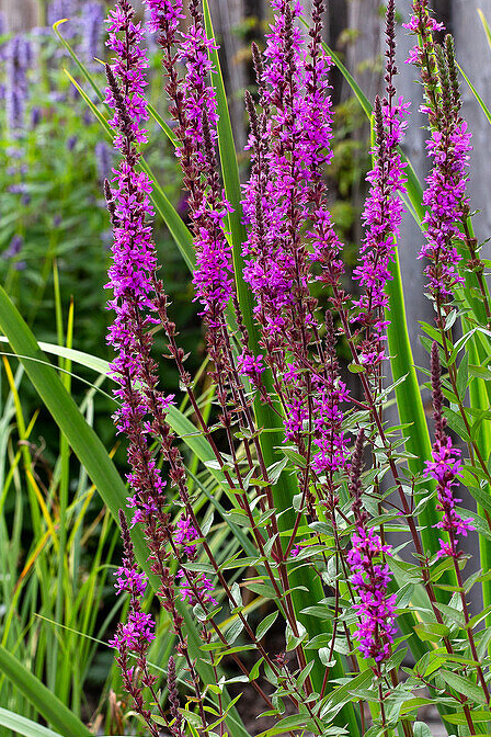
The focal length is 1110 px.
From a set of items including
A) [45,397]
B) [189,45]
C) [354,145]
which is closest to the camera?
[189,45]

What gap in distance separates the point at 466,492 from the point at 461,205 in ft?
4.73

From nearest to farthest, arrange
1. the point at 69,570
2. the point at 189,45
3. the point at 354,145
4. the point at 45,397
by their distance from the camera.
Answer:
the point at 189,45, the point at 45,397, the point at 69,570, the point at 354,145

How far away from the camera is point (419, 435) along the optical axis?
1702 millimetres

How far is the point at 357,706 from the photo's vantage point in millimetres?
1773

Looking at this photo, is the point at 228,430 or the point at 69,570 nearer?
the point at 228,430

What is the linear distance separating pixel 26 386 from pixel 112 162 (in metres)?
0.88

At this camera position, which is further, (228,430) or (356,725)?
(356,725)

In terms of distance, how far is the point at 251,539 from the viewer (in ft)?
5.15

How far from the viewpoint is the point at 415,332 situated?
3377 mm

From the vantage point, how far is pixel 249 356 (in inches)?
50.2

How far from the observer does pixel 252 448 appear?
4.63 feet

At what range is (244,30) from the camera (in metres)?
4.38

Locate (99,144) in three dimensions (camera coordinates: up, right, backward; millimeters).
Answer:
(818, -534, -4030)

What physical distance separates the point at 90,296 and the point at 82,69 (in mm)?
2550

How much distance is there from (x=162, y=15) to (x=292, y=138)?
19 cm

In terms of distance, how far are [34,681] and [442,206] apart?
772 mm

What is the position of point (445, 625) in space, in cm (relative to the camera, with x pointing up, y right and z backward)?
(-27, 21, -117)

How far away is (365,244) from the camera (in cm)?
128

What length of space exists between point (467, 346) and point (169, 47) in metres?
0.71

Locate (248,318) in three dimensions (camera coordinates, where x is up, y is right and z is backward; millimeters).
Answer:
(67, 4, -1496)

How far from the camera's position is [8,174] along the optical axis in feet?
13.8

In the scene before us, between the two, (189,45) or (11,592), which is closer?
(189,45)
